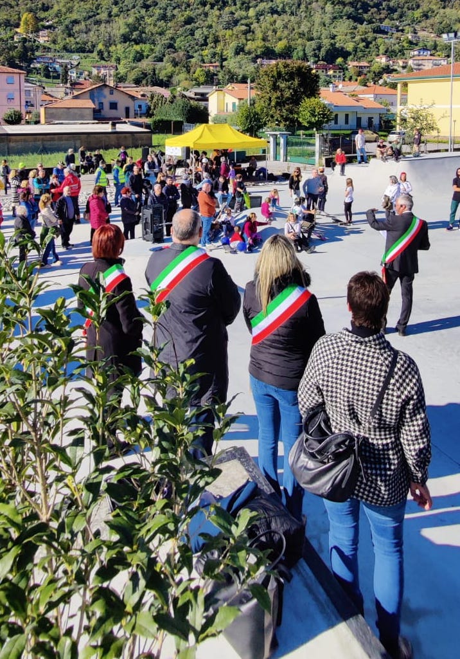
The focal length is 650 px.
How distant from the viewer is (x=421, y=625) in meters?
3.23

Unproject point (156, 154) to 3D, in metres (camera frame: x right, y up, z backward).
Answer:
(-3.20, 7.60, -28.19)

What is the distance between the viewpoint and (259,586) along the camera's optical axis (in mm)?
1716

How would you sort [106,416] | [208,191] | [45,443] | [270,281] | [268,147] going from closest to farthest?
[45,443] < [106,416] < [270,281] < [208,191] < [268,147]

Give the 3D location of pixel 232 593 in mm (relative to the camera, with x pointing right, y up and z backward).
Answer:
(12, -1072, -2631)

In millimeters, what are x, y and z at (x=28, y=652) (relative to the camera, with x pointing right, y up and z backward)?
(-492, -788, -1583)

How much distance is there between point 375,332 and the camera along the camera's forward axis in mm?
2838

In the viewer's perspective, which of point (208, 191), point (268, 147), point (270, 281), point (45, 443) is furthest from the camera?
point (268, 147)

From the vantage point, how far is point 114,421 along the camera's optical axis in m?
3.12

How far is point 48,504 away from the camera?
8.87 ft

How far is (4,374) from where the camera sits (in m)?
2.56

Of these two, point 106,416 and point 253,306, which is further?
point 253,306

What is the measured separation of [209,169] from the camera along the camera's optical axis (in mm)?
20891

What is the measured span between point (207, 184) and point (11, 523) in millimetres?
11475

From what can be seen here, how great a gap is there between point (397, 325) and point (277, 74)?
58066mm

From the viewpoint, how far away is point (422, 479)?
9.33 ft

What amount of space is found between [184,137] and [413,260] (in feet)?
49.9

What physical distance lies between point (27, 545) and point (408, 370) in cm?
169

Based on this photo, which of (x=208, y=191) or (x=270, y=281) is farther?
(x=208, y=191)

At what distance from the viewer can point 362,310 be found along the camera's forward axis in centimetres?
284

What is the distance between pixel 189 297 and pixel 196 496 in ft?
7.41

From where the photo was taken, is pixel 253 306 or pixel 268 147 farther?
pixel 268 147

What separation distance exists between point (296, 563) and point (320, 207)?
45.6ft
